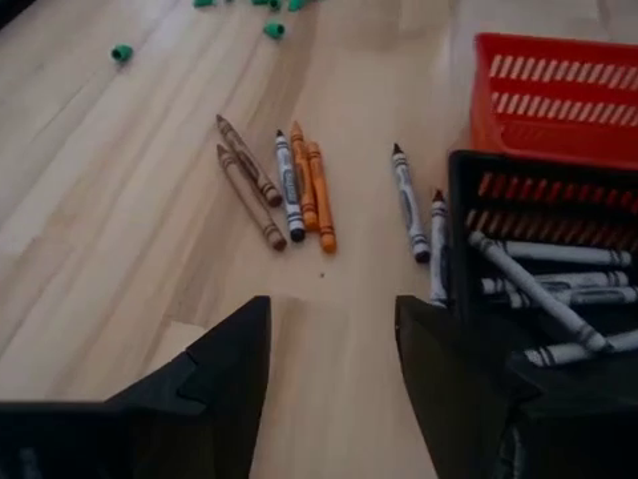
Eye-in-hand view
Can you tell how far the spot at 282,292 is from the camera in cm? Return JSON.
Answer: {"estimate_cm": 22.6}
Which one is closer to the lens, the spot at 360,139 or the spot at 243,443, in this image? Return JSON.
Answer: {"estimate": "spot at 243,443"}
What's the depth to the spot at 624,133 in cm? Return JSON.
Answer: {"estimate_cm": 30.6}
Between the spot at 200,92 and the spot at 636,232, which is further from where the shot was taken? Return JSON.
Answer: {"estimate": "spot at 200,92"}
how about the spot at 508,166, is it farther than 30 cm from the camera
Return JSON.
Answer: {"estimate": false}
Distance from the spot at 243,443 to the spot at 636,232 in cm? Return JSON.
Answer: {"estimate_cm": 24.3}
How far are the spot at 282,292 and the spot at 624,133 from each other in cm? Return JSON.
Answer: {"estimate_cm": 26.5}
